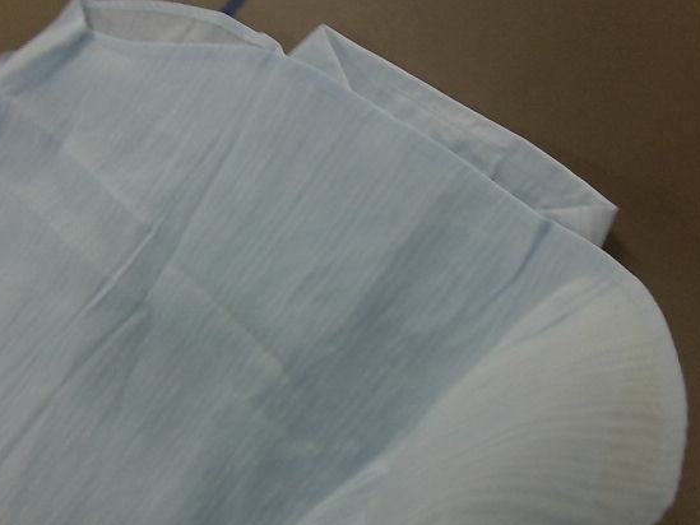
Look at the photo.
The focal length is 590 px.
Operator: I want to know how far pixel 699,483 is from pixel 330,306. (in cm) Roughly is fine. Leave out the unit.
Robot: 20
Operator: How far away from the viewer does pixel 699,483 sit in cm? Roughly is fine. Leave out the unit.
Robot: 28
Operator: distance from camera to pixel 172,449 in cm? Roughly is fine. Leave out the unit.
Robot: 35
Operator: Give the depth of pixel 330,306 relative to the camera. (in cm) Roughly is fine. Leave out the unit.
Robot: 34
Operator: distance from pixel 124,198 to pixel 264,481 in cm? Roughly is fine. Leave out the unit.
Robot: 20
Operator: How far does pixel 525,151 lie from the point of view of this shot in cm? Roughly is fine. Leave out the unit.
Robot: 32
